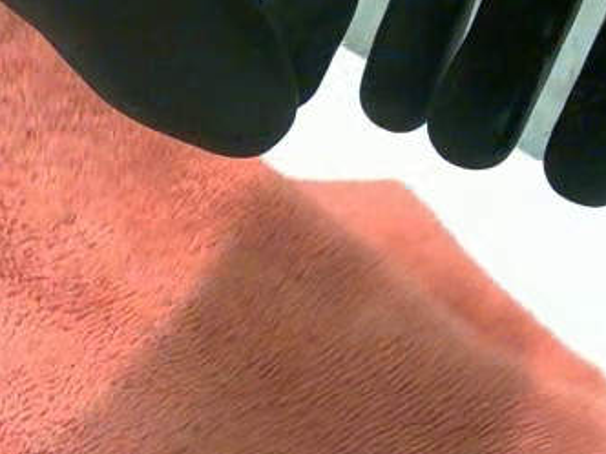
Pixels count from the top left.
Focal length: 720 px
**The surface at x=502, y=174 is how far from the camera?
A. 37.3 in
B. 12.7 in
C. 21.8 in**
C

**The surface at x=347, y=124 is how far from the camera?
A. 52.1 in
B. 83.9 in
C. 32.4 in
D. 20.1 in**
D

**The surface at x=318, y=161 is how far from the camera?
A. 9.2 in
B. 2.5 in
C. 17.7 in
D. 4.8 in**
C

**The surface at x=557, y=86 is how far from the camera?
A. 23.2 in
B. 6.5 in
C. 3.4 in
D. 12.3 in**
A

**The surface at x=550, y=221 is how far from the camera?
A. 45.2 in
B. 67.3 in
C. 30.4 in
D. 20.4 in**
D

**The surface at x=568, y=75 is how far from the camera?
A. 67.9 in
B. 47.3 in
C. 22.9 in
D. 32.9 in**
C

